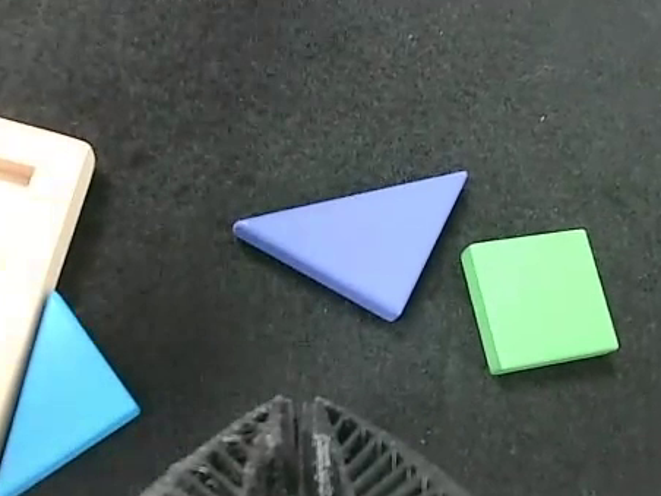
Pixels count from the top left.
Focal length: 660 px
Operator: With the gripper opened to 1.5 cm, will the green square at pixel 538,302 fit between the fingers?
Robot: no
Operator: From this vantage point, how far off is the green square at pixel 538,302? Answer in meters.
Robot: 0.177 m
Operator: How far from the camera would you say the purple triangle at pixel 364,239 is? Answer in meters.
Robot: 0.173 m
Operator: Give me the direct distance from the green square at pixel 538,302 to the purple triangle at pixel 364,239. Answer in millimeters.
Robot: 50 mm
